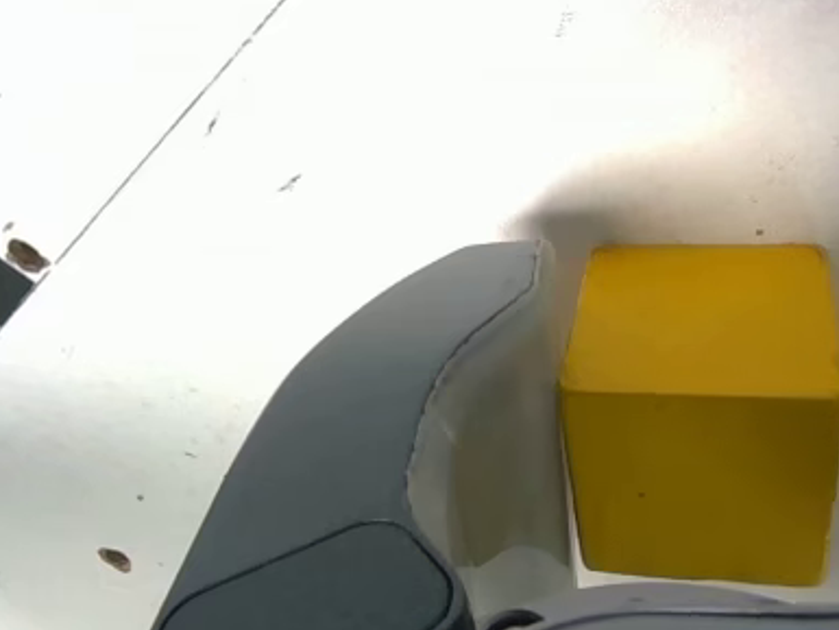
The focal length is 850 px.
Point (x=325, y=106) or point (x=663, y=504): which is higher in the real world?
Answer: Point (x=663, y=504)
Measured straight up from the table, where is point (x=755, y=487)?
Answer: 4.3 centimetres
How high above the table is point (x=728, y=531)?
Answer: 4.3 centimetres
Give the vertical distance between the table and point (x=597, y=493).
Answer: 4.3 centimetres
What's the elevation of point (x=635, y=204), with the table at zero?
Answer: 0.0 centimetres
